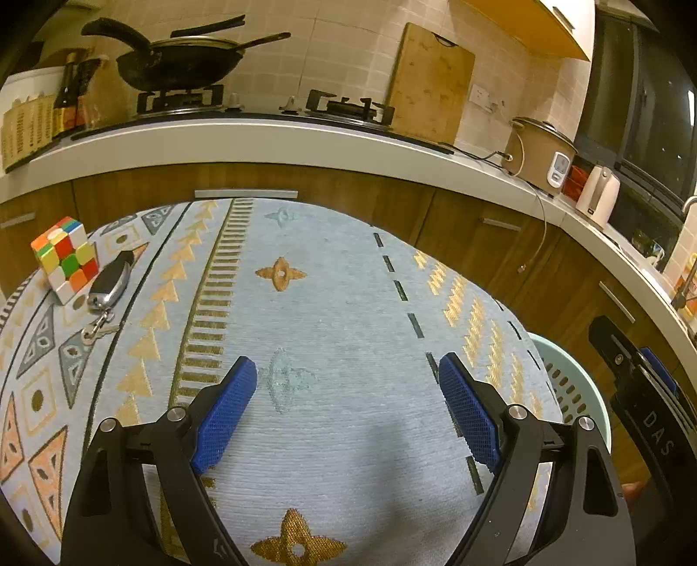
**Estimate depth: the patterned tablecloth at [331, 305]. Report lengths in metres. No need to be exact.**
In camera coordinates, the patterned tablecloth at [331, 305] has a depth of 0.21 metres.

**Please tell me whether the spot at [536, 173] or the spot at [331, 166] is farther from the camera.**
Comparing the spot at [536, 173] with the spot at [331, 166], the object at greater depth is the spot at [536, 173].

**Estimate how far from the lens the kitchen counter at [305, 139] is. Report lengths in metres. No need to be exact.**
From where the picture was taken, the kitchen counter at [305, 139] is about 0.30 metres away.

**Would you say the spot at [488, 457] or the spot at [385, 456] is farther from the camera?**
Of the spot at [488, 457] and the spot at [385, 456], the one sitting further away is the spot at [385, 456].

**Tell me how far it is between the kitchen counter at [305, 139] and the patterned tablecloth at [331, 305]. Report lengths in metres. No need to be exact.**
The kitchen counter at [305, 139] and the patterned tablecloth at [331, 305] are 0.22 metres apart.

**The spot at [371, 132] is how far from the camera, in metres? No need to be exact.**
Measured from the camera, the spot at [371, 132] is 0.39 metres away.

